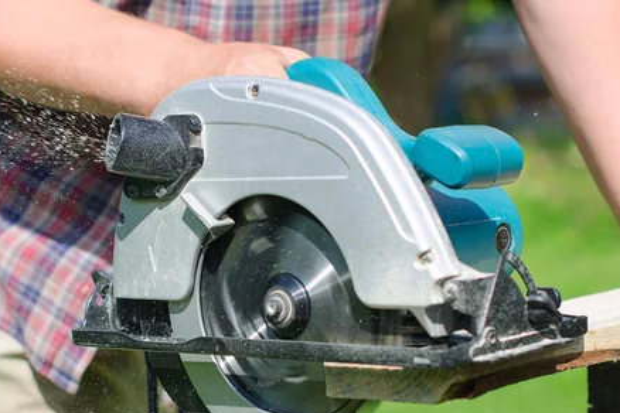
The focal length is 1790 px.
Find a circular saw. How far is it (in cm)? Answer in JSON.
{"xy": [312, 258], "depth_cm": 109.4}
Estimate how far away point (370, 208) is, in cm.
103.4
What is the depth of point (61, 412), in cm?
137.8
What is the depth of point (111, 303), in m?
1.181
